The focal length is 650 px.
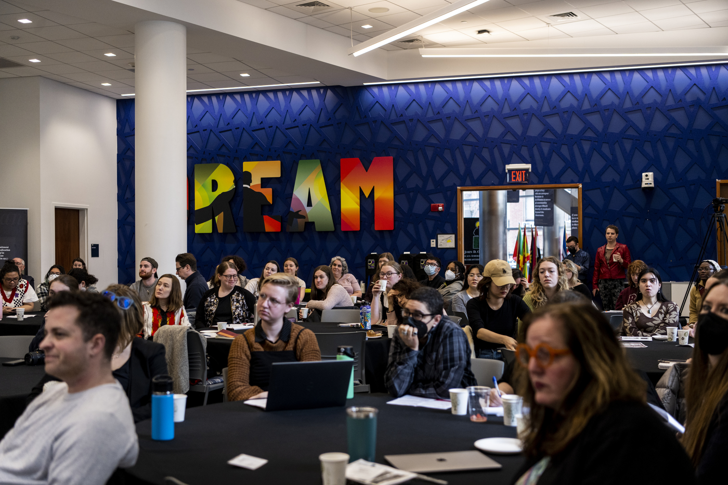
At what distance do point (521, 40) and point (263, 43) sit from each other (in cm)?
411

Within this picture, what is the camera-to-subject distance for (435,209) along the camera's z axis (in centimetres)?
1104

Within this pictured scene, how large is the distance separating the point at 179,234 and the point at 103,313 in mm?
6743

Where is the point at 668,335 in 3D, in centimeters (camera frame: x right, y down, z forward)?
(232, 71, 492)

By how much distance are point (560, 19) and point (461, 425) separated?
8136 mm

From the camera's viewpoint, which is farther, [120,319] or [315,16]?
[315,16]

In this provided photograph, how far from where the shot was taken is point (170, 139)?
8273 mm

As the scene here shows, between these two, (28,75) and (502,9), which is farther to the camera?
(28,75)

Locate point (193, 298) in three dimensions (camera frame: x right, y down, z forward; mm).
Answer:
(-1890, 620, 7172)

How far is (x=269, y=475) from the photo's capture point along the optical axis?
6.09 ft

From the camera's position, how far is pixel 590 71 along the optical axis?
10359mm

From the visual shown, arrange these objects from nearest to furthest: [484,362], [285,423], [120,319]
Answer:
[120,319] → [285,423] → [484,362]

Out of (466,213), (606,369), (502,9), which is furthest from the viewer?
(466,213)

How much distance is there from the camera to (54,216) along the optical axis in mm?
11586

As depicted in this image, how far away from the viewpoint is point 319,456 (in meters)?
2.02

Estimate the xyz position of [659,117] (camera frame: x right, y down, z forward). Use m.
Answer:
(4.61, -1.95, 10.09)

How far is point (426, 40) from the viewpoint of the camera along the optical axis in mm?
10297

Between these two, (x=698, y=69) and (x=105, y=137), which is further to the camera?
(x=105, y=137)

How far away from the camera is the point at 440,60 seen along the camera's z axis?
423 inches

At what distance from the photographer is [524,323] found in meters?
1.57

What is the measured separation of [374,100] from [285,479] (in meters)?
10.0

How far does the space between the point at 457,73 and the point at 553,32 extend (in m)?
1.64

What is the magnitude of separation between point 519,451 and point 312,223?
9.88 m
